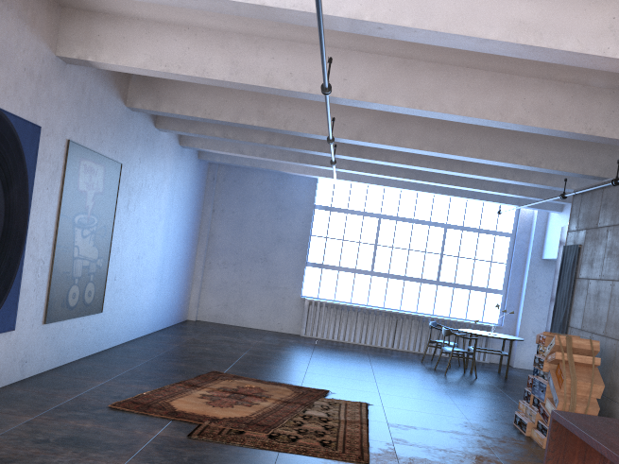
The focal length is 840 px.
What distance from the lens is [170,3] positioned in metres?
6.38

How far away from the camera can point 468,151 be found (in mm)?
11655

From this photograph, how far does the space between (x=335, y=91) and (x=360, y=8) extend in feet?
9.50

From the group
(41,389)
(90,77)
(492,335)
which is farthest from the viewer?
(492,335)

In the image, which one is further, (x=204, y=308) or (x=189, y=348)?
(x=204, y=308)

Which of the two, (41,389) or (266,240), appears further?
(266,240)

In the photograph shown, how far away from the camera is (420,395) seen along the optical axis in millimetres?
12080

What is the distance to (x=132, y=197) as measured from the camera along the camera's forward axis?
12.8 meters

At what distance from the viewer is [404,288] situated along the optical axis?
751 inches

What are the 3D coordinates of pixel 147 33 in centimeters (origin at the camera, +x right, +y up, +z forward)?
(-168, 205, 901)

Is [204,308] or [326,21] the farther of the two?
[204,308]

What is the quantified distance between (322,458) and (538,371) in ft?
13.4

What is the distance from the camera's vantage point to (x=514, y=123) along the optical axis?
8818 mm

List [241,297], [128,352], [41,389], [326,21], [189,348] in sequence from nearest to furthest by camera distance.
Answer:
[326,21]
[41,389]
[128,352]
[189,348]
[241,297]

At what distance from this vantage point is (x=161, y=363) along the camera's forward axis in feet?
38.6

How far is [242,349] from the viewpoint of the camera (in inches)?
581

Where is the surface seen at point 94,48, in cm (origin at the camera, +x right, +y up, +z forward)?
(-224, 190, 903)

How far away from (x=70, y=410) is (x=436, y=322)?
1051 cm

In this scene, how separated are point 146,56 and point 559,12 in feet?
15.1

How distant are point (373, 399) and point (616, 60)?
6.34m

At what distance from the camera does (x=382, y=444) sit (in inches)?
327

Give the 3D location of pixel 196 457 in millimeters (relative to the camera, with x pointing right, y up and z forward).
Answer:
(-933, -1856, 6807)

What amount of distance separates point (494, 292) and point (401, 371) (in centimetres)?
518
